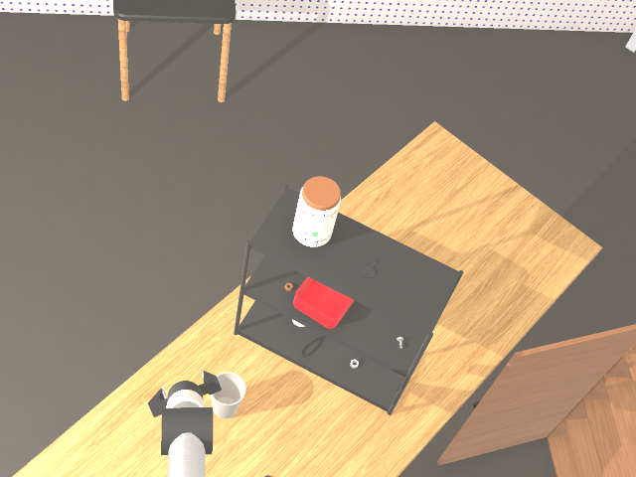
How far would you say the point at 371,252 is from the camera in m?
2.038

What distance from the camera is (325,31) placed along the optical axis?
13.303 feet

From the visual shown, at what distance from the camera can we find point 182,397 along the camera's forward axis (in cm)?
168.2

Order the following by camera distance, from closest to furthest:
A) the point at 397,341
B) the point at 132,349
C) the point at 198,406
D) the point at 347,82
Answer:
1. the point at 198,406
2. the point at 397,341
3. the point at 132,349
4. the point at 347,82

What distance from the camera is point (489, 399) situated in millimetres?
2590

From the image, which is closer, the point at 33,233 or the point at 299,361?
the point at 299,361

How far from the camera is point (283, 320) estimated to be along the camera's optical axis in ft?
7.801

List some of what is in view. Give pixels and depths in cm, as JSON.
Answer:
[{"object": "cup", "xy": [228, 395], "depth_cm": 224.8}]

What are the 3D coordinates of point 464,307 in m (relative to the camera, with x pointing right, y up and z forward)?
(0.396, -0.186, 2.498)

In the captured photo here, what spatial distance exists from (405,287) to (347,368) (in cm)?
41.1

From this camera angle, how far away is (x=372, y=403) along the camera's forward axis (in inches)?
90.68

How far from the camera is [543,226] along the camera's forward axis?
8.825ft

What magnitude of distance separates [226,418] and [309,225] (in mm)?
575

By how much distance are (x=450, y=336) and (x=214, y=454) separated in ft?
2.289

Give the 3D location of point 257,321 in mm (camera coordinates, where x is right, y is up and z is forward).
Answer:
(-154, -212, 2366)

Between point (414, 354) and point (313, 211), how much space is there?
18.27 inches

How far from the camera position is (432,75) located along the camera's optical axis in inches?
157.54

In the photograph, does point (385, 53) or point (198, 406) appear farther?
point (385, 53)
